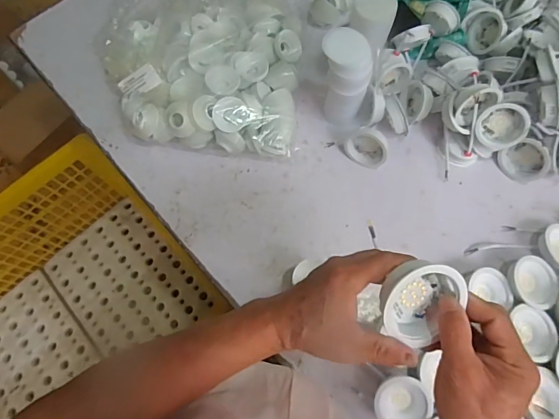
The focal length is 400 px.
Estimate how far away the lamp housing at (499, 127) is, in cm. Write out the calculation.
Opposite edges: (475, 126), (530, 126)
Real size ≈ 8.6 cm
Size in pixels = 530 - 475 = 55 px
Distance from the camera = focal length × real size / size in pixels = 400 × 8.6 / 55 = 62.5 cm
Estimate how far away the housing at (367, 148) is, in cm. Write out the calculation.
Opposite edges: (342, 148), (387, 148)
Real size ≈ 7.5 cm
Size in pixels = 387 - 342 = 45 px
Distance from the camera = focal length × real size / size in pixels = 400 × 7.5 / 45 = 66.7 cm
